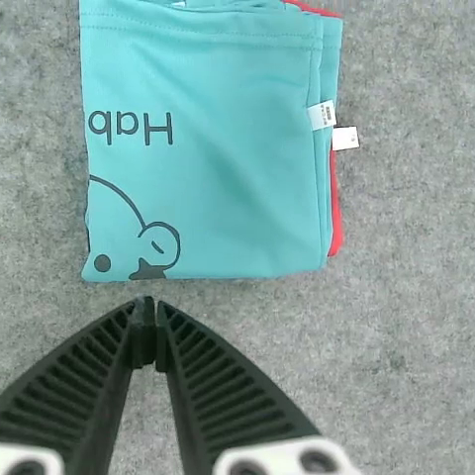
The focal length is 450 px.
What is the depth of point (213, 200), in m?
0.260
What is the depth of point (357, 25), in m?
0.318
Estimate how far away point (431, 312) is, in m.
0.331
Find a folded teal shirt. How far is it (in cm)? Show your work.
Location: (205, 148)
Edges: (86, 141), (332, 141)
Apparent span = 332 - 86 = 246 px
Real span ≈ 14.2 cm
Depth = focal length · real span / apparent span = 450 · 14.2 / 246 = 26.0 cm
